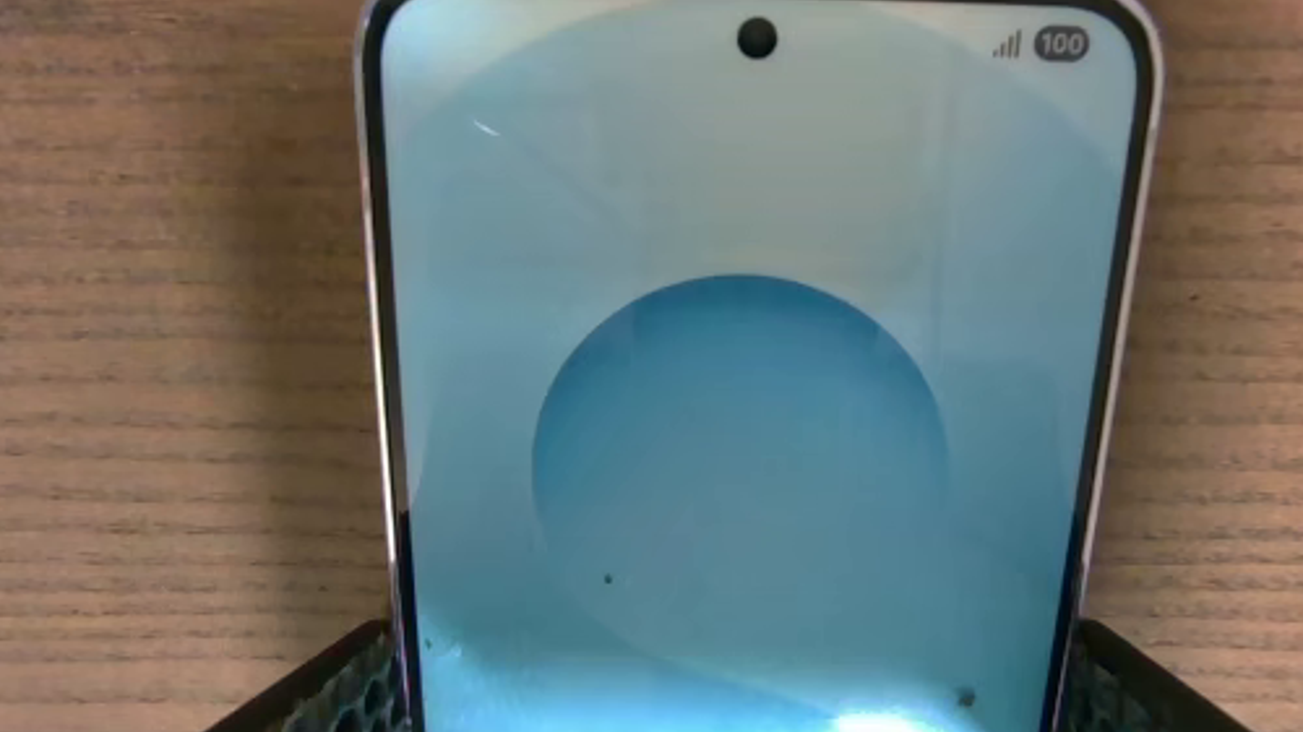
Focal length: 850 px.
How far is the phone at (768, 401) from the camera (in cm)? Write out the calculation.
Real span: about 7.0 cm
Edge pixels: (381, 401), (1111, 401)
Span in the image = 1111 - 381 = 730 px
Depth = focal length * real span / span in the image = 850 * 7.0 / 730 = 8.2 cm
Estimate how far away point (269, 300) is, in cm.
8.5
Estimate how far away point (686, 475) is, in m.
0.082
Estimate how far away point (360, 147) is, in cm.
7.6
